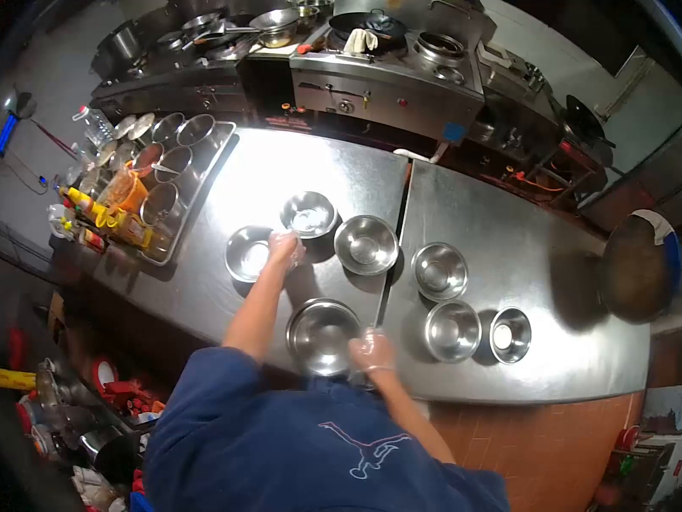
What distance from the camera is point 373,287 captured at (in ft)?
2.366

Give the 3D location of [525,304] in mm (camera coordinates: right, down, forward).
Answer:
(628, 163, 719)

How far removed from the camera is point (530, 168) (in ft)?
5.944

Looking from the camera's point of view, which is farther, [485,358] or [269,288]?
[485,358]

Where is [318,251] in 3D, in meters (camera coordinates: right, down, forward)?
(-0.063, -0.012, 0.737)

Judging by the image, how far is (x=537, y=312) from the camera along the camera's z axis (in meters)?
0.716

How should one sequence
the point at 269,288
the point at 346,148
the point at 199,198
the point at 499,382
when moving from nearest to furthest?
the point at 269,288
the point at 499,382
the point at 199,198
the point at 346,148

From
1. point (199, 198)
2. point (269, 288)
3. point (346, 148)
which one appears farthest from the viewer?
point (346, 148)

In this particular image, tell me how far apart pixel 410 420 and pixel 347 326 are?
28.8cm

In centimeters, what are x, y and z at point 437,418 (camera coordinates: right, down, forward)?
(62.1, 106.2, 138.0)

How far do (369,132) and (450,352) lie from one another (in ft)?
5.147

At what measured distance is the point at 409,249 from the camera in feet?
2.510

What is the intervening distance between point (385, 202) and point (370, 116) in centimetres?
104.9

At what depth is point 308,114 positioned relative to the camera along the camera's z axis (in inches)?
71.62

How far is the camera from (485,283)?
2.417ft

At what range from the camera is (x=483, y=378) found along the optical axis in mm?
646

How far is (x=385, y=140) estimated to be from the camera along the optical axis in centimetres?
172.1

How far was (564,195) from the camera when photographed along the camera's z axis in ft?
5.874

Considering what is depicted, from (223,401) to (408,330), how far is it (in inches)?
20.74

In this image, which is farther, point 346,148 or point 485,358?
point 346,148

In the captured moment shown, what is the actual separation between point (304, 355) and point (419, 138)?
161.2 cm

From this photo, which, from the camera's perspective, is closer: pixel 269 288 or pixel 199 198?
pixel 269 288

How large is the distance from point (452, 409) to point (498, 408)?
0.386m
